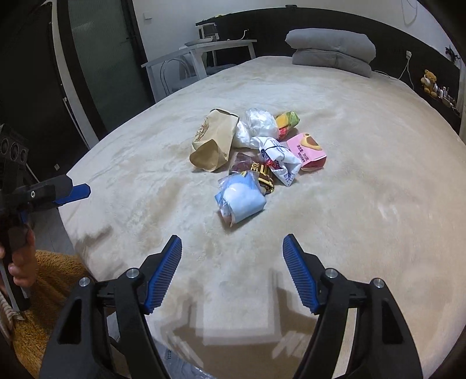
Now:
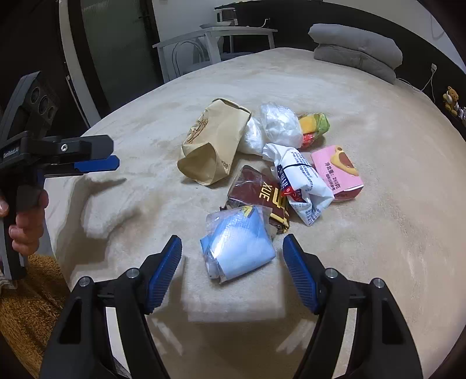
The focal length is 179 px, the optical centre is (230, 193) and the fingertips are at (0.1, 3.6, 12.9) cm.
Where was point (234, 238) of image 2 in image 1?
[237, 189]
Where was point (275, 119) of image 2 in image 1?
[256, 119]
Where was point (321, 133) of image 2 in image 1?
[293, 126]
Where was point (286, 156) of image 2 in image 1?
[266, 143]
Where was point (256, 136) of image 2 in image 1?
[244, 133]
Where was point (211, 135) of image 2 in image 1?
[213, 134]
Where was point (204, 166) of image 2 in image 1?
[209, 157]
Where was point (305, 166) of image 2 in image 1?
[280, 146]
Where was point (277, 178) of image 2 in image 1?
[262, 159]
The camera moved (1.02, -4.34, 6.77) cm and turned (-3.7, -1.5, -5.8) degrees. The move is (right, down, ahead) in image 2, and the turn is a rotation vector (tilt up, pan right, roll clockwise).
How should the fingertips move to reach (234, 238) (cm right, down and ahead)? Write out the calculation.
Match in image 1: (237, 189)
Lens distortion: small
With the camera's turn undone = (237, 189) rotated by (3.7, 1.5, 5.8) degrees = (243, 178)
Shift in y = 178 - 238 = -60 px
Pixels from centre = 178 - 193 = -15 px
Depth = (focal length × move down - pixels from centre × move ahead) / shift = (179 × (-4.34) - (-15) × 6.77) / (-60) = (-776.86 - (-101.55)) / (-60) = -675.31 / (-60) = 11.3 cm
Right of the camera = (x - centre x) × depth / focal length = (234 - 230) × 11.3 / 179 = 0.3 cm
Down from the camera = (y - centre y) × depth / focal length = (238 - 193) × 11.3 / 179 = 2.8 cm
From the fingertips = (right, down, depth) - fingertips = (0.3, 2.8, 11.3) - (0.1, 3.6, 12.9) = (0.2, -0.8, -1.6) cm
Between the fingers? maybe
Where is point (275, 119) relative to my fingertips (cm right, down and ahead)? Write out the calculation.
Match in image 1: (256, 119)
Lens distortion: small
With the camera's turn undone = (256, 119) rotated by (3.7, 1.5, 5.8) degrees = (270, 108)
Shift in y = 108 - 119 = -11 px
Pixels from centre = 108 - 193 = -85 px
Depth = (focal length × move down - pixels from centre × move ahead) / shift = (179 × (-4.34) - (-85) × 6.77) / (-11) = (-776.86 - (-575.45)) / (-11) = -201.41 / (-11) = 18.3 cm
Right of the camera ≈ 5.0 cm
Down from the camera ≈ -8.3 cm
From the fingertips = (right, down, depth) - fingertips = (5.0, -8.3, 18.3) - (0.1, 3.6, 12.9) = (4.9, -11.9, 5.4) cm
Between the fingers? no
